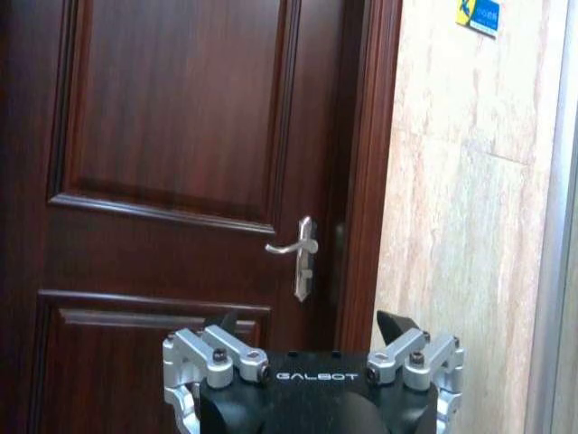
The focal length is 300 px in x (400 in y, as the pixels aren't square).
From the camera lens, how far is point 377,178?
61.2 cm

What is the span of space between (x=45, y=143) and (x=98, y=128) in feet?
0.296

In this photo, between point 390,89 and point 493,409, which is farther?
point 493,409

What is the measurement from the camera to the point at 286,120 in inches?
26.69

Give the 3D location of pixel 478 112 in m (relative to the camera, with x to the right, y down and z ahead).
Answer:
(0.445, -0.191, 0.703)

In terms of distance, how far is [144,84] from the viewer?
1.970ft

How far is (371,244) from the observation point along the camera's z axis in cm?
60.8

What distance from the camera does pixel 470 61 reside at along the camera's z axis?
0.697 metres

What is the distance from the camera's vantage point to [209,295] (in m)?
0.633

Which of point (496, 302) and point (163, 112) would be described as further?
point (496, 302)

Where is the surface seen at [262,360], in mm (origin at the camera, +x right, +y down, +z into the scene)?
(-14, 48, 134)

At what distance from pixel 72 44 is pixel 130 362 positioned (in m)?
0.476

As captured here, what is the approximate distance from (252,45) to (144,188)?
326mm

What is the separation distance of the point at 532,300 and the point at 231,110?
32.46 inches

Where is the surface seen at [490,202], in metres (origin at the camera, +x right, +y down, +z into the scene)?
(0.483, -0.031, 0.714)

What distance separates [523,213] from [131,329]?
938mm

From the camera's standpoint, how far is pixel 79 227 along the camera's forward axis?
1.866 feet

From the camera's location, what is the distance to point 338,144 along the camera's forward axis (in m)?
0.685

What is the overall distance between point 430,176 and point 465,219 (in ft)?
0.403

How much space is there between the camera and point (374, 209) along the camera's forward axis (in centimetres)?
61.0

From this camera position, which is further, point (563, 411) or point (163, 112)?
point (563, 411)
